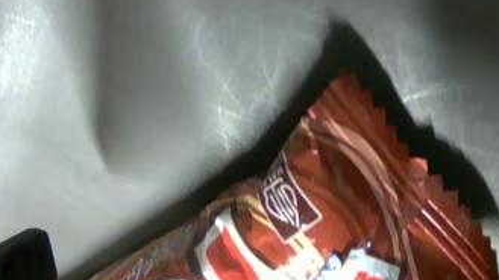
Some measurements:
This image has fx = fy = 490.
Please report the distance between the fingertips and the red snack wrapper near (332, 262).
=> 2.2 centimeters
